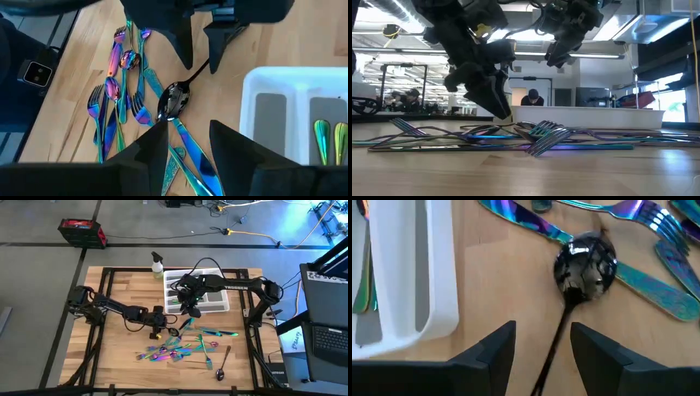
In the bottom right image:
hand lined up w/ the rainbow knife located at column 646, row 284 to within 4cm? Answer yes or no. no
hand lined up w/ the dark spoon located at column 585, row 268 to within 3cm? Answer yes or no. no
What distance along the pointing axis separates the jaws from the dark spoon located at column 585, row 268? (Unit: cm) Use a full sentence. Measured along the approach axis, the fingertips are short of the dark spoon located at column 585, row 268 by 2.7cm.
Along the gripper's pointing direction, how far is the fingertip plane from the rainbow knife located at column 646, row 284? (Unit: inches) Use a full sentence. Counting only the direction the gripper points, the rainbow knife located at column 646, row 284 is ahead of the jaw tips by 1.2in.
